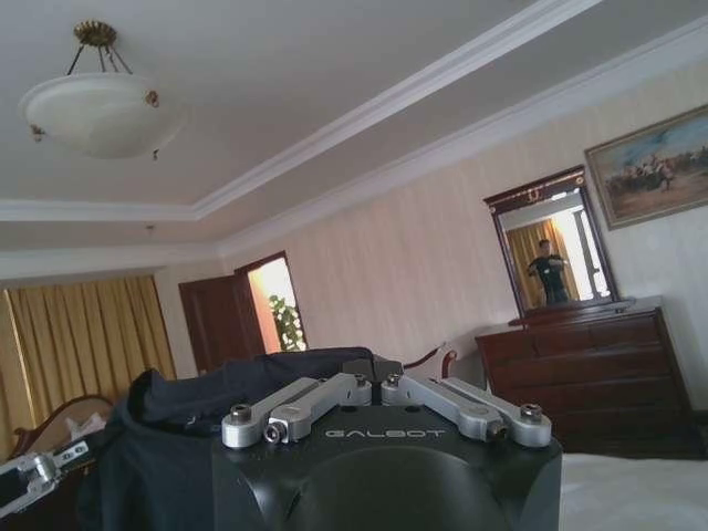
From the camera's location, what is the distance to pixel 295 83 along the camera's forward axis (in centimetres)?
239.7

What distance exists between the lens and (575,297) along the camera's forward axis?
3162 mm

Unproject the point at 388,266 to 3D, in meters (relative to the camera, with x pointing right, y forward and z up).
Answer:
(0.371, 4.107, 0.026)

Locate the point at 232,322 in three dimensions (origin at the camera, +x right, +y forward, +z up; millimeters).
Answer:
(-1390, 5166, -640)

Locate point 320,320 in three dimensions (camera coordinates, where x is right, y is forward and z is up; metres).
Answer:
(-0.315, 4.679, -0.554)

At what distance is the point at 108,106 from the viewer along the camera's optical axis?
1.50m

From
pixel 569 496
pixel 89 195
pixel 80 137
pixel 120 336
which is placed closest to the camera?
pixel 569 496

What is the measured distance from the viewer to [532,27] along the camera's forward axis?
2.30 meters

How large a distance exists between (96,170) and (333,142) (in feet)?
5.24

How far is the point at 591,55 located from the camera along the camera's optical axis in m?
2.74

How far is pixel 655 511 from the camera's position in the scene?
1.12 metres

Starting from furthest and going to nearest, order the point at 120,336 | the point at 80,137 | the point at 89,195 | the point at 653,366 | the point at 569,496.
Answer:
the point at 120,336 > the point at 89,195 > the point at 653,366 > the point at 80,137 > the point at 569,496

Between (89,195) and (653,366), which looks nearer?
(653,366)

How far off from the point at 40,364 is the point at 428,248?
147.83 inches

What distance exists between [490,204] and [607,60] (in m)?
1.21

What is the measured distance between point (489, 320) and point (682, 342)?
1.28 meters

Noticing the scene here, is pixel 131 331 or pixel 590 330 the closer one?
pixel 590 330

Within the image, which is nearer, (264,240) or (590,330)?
(590,330)

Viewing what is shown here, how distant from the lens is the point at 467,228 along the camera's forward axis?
362.7cm

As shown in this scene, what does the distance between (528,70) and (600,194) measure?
1.01 m

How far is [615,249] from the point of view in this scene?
9.861 feet

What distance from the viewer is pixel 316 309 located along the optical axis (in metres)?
4.70

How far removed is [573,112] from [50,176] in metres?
3.57
